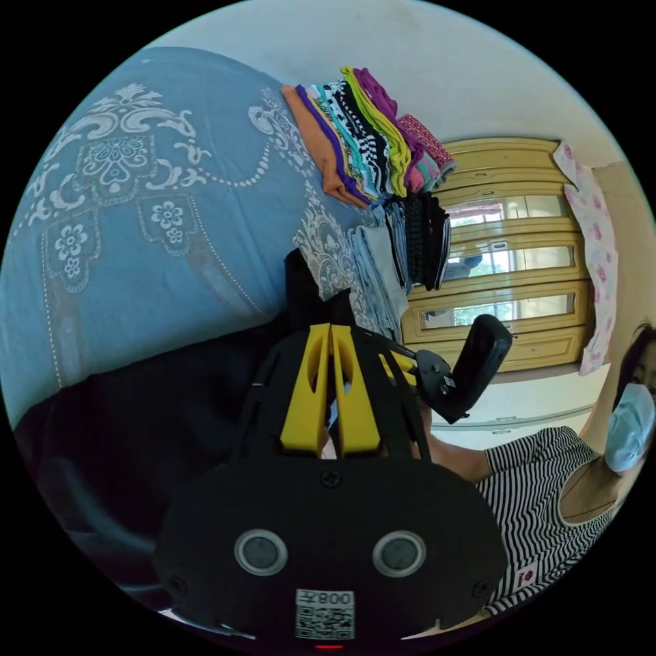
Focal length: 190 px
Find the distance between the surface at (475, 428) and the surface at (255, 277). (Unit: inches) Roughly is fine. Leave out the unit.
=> 170
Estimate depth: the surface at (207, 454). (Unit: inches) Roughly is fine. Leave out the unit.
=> 12
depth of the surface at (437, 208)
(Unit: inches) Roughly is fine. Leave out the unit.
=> 48
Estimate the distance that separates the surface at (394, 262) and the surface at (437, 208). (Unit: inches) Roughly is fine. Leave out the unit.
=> 23
